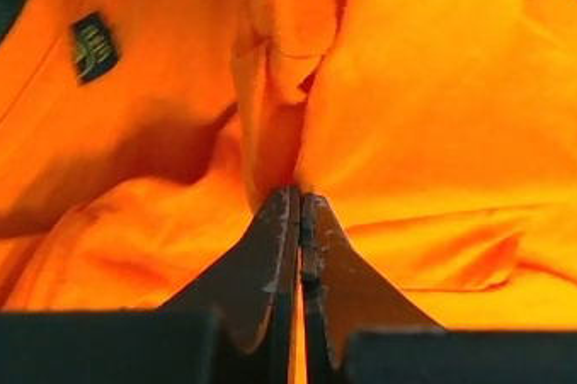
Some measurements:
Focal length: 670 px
<question>Is the small dark label at pixel (94, 46)'s width bigger than 0.03 m? Yes or no?</question>
<answer>No.</answer>
<question>Estimate the actual length of the small dark label at pixel (94, 46).</question>
<answer>0.016 m.</answer>
